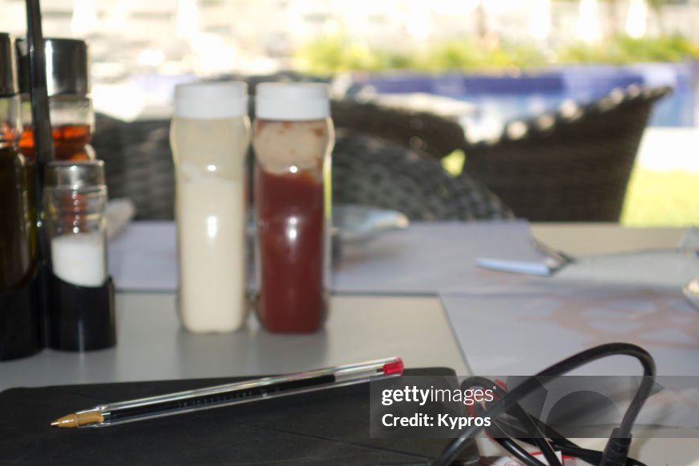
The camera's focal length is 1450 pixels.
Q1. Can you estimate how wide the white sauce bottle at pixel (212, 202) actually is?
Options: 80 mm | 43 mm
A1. 43 mm

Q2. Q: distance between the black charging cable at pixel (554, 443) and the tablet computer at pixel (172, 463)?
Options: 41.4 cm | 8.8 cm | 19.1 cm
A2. 19.1 cm

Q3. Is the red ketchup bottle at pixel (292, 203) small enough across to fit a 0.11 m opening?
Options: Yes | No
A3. Yes

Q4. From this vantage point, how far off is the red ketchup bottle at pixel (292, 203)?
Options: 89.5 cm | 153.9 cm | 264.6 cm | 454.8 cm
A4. 89.5 cm

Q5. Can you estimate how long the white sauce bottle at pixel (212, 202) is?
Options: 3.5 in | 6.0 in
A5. 6.0 in

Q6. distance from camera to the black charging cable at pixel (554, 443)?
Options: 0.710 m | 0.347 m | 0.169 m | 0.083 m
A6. 0.710 m

